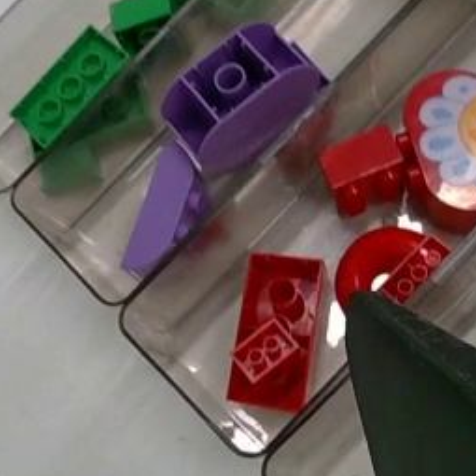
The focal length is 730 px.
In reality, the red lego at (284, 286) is 0.033 m wide.
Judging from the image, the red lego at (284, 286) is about 0.063 m long.
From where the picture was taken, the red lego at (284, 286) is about 0.311 m away.
